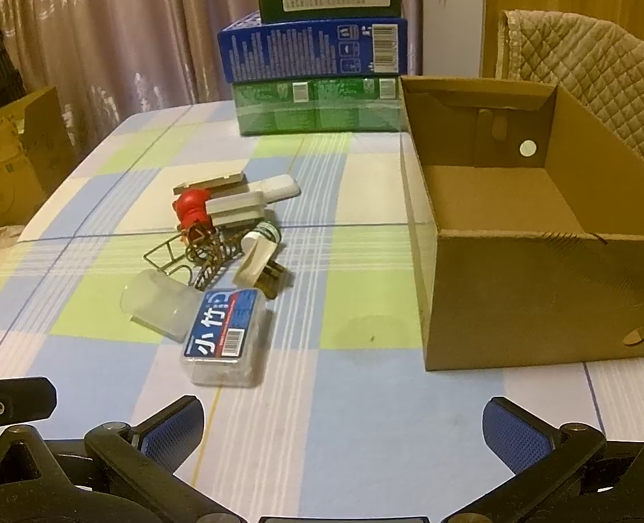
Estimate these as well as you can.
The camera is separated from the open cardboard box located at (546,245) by 9.1 in.
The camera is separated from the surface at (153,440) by 3.5 in.
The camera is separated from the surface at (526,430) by 3.7 in.
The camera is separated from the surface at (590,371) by 11.5 in.
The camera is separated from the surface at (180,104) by 65.8 in.
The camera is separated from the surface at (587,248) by 9.0 in.
